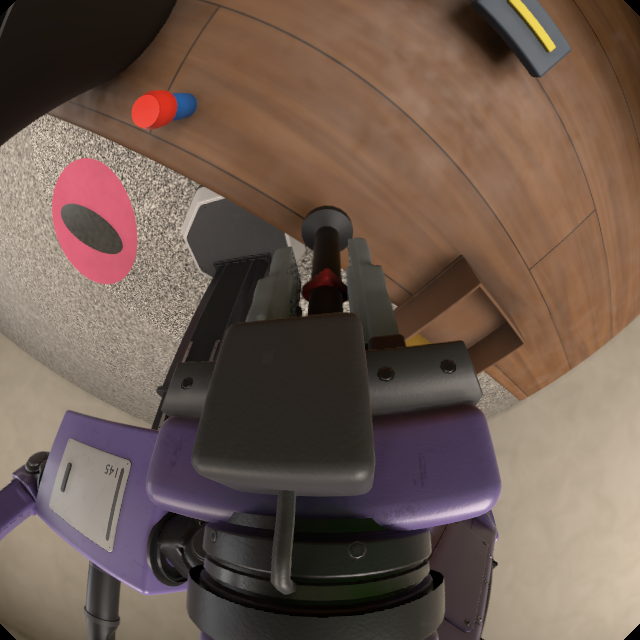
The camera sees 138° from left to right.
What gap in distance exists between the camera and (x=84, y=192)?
3.040 feet

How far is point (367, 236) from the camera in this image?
0.262m

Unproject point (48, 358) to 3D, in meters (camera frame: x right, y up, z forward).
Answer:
(-3.756, -0.533, 2.274)

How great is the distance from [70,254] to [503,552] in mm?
4713

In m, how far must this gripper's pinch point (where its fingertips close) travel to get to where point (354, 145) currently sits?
0.128

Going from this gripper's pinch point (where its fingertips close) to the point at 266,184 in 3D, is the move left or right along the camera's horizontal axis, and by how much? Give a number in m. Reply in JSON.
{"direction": "left", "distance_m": 0.052}

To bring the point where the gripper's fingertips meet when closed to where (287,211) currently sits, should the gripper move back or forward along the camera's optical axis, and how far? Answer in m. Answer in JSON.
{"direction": "forward", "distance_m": 0.090}

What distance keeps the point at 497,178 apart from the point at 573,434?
10.334ft

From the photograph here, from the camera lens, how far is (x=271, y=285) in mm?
121

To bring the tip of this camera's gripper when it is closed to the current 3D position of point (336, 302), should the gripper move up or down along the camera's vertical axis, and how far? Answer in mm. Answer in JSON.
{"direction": "down", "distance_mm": 26}

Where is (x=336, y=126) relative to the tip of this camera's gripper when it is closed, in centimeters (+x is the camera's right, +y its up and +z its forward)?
(1.2, 13.0, 3.0)

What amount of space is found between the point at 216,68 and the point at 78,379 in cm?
419.5

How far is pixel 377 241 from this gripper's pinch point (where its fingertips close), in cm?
13.4

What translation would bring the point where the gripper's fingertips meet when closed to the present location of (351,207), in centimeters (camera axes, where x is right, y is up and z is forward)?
(2.8, 7.4, 8.5)

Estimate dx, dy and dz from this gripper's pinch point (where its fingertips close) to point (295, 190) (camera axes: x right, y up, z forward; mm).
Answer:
(-25, 87, 74)

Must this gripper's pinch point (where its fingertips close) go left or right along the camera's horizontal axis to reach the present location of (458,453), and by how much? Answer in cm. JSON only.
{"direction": "right", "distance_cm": 2.9}

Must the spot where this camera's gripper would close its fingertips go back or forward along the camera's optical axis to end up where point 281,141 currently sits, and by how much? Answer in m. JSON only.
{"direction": "forward", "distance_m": 0.040}

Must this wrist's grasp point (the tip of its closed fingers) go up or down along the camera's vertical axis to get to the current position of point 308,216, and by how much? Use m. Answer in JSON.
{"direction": "up", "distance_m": 0.042}

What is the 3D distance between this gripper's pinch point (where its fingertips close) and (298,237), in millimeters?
126

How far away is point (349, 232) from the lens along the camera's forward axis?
0.194 m
